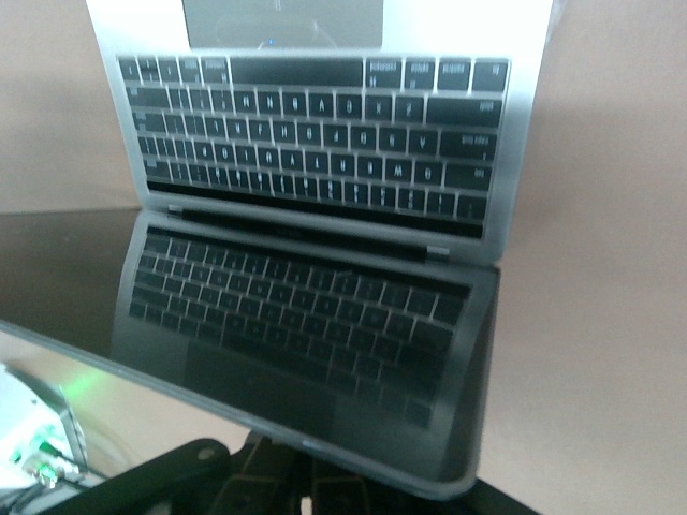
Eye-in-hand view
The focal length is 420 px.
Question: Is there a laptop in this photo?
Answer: Yes, there is an open laptop.

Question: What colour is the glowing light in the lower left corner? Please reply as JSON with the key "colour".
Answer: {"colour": "green"}

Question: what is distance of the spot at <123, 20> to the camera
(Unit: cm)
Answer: 28.5

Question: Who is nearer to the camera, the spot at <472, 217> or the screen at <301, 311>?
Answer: screen at <301, 311>

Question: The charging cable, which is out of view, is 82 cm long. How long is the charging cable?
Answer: 82 cm

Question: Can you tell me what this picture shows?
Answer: An open laptop appears upside down against a plain beige-pink background, with its keys mirrored in its dark, glossy screen and a green glow at the lower left.

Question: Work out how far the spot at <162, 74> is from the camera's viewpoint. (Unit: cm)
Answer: 29.3

